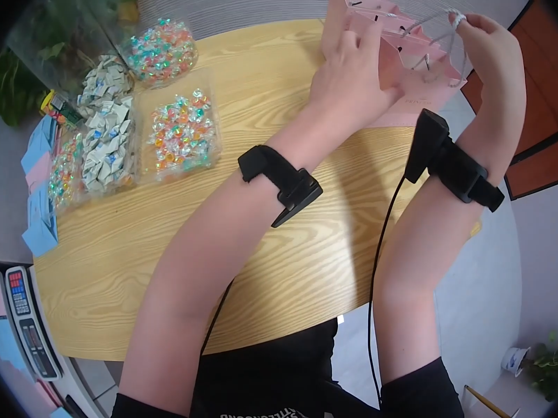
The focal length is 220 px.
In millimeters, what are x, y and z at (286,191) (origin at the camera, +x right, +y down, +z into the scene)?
(6, -14, 176)

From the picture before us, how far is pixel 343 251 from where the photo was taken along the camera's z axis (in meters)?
0.28

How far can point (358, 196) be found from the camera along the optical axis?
0.29 metres

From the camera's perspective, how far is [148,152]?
0.30 metres

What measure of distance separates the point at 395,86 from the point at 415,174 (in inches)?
4.74

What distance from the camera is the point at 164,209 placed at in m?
0.28

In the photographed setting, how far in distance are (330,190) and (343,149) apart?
0.225 ft

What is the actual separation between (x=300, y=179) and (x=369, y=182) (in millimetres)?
162

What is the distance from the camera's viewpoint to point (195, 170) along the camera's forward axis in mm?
290

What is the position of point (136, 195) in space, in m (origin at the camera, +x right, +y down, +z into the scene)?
(-0.219, -0.021, 0.278)

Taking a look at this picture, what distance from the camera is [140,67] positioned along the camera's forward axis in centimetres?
26.1

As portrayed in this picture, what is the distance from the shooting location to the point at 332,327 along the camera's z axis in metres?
0.40

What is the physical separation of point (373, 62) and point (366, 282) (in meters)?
0.27

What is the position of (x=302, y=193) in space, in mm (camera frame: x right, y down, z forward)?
(20, -14, 187)

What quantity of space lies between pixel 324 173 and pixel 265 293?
0.18 metres

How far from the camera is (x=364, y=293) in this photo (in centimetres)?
26.5

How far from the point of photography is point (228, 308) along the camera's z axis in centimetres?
25.9

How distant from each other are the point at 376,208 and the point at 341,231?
2.51 inches
